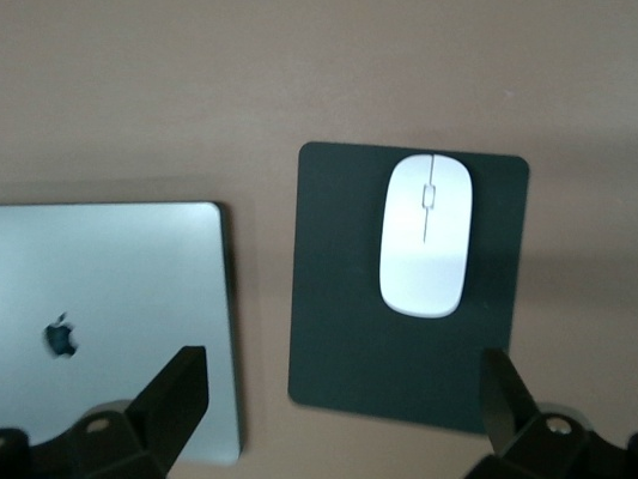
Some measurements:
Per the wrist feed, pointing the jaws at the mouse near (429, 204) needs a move up.
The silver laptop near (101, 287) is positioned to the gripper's left.
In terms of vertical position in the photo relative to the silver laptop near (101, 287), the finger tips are further down.
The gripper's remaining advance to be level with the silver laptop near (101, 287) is 20.5cm.
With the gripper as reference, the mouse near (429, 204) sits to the right.
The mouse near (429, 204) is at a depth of 31.1cm.
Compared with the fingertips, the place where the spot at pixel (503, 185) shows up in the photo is higher.
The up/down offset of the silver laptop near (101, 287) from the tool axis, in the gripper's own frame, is 2.9cm down.
